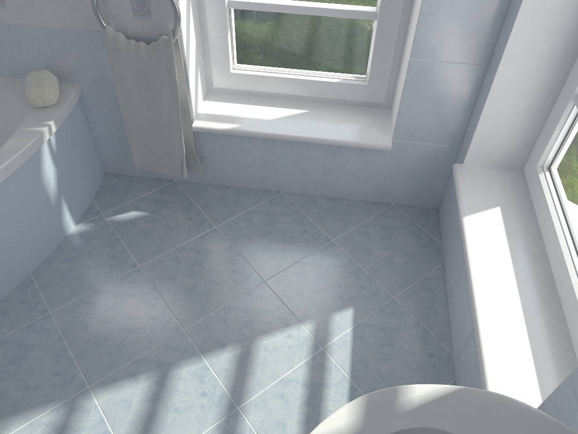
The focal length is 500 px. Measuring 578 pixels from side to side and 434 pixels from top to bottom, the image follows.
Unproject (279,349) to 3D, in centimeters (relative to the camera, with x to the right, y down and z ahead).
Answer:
(-3, 44, 165)

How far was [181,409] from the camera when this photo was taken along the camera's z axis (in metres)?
1.50

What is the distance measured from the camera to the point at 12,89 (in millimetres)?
1855

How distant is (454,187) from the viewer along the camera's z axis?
73.7 inches

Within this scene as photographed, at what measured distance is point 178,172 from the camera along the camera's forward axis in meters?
2.03

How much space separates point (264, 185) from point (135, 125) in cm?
57

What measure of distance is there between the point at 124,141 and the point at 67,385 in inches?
38.5

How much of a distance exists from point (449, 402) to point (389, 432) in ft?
0.31

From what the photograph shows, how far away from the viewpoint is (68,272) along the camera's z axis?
184cm

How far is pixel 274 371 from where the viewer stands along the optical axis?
1594mm

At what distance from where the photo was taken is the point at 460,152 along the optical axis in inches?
72.7

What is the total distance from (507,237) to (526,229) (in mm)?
81

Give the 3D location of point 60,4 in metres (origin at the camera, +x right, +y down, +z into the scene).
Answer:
(-0.76, -0.70, 1.66)

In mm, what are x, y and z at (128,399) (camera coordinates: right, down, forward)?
(-487, 554, 1523)

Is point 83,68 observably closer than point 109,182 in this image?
Yes

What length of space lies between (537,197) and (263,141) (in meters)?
0.99

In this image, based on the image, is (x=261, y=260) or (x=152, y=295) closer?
(x=152, y=295)

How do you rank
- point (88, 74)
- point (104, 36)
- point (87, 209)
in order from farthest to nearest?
point (87, 209)
point (88, 74)
point (104, 36)

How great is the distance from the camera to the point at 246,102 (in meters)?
2.03

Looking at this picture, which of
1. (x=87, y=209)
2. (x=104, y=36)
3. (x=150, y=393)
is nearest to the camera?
(x=150, y=393)

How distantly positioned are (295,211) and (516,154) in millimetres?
857

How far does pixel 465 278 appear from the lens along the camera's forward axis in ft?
5.24

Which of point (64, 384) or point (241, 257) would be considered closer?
point (64, 384)
